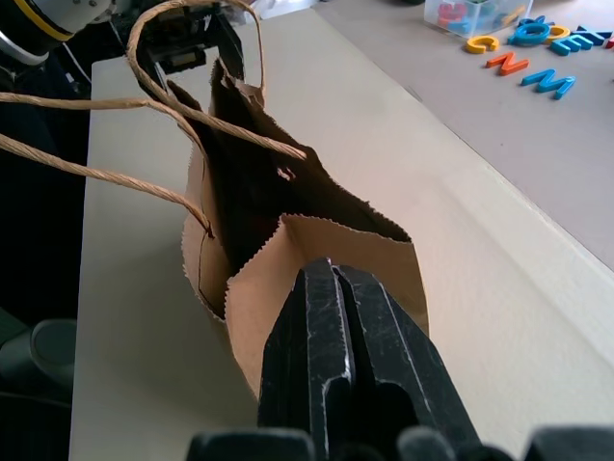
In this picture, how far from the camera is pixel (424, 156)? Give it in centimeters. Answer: About 37.3 cm.
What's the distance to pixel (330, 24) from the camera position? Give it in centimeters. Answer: About 60.9 cm.
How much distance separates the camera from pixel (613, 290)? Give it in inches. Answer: About 10.0 in.
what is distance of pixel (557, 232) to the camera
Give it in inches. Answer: About 11.5 in.
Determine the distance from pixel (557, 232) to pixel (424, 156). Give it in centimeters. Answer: About 13.4 cm.
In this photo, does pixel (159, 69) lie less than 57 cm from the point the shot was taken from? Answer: Yes.
